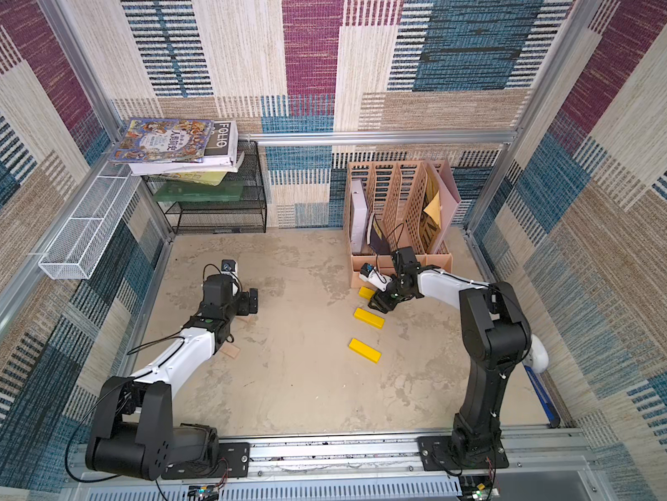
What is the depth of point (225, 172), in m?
0.851
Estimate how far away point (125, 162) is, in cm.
77.8
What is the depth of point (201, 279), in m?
0.683
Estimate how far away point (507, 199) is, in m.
1.043
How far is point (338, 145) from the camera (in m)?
1.008
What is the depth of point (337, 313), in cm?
99.2
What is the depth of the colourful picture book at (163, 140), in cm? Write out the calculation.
Endpoints: (117, 140), (209, 140)
Real size: about 23.8 cm
Apparent size = 209 - 117 = 92 px
Focal length: about 320 px
Depth = focal length * real size / apparent size = 320 * 23.8 / 92 = 82.8 cm
